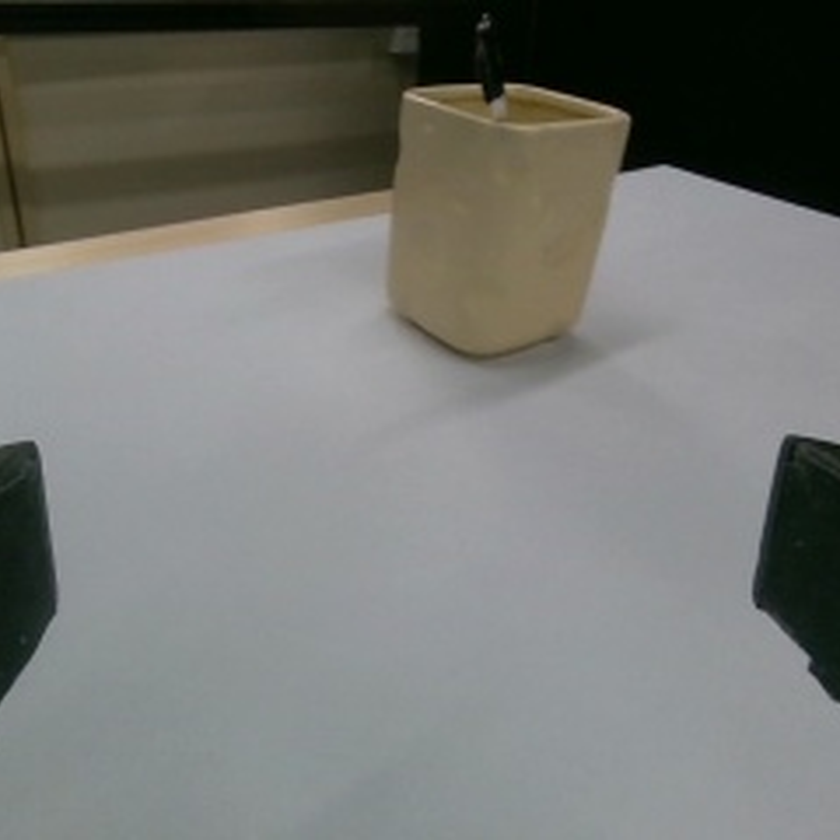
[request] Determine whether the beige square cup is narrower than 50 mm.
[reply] No
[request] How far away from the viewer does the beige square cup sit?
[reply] Roughly 313 mm
